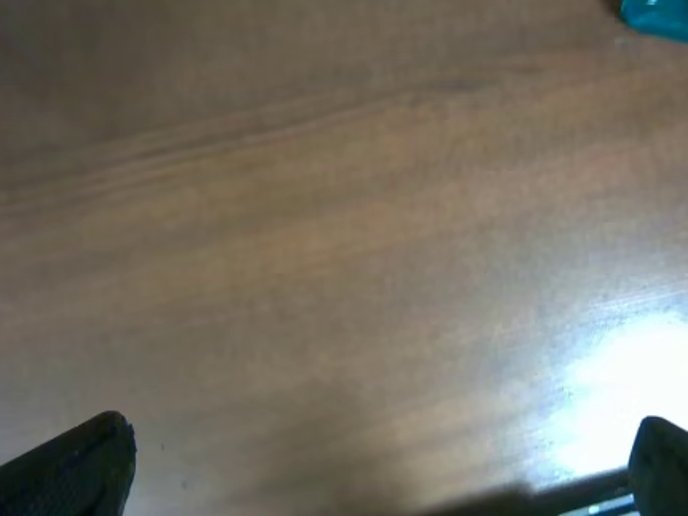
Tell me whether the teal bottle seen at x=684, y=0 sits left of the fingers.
Nope

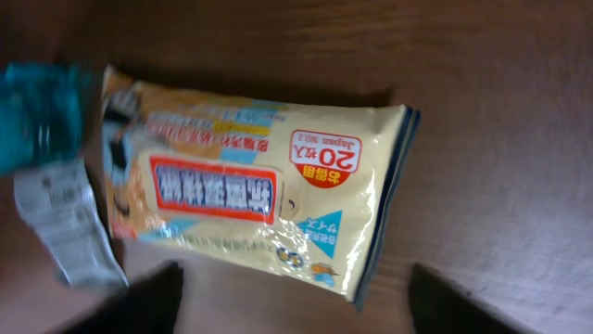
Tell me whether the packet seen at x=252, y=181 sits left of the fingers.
Yep

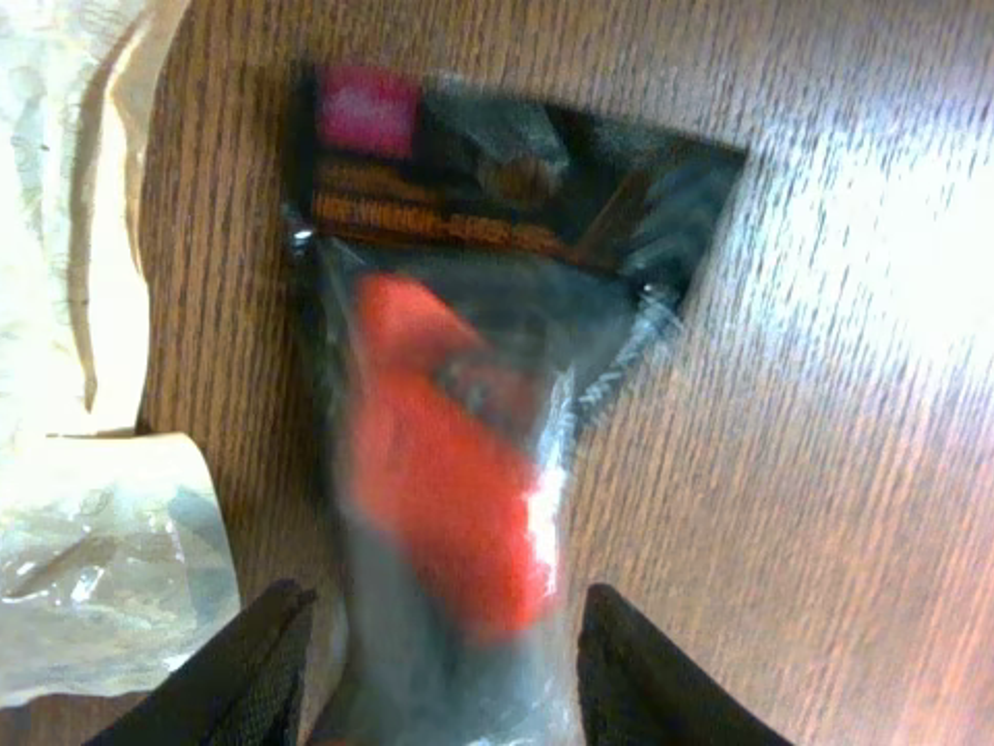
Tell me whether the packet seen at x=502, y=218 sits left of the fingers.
Nope

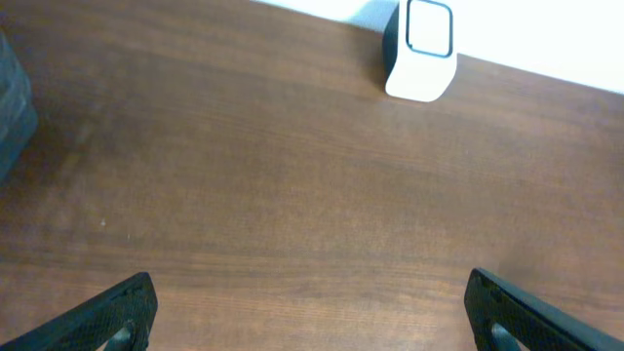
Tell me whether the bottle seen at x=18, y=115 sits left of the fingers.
Yep

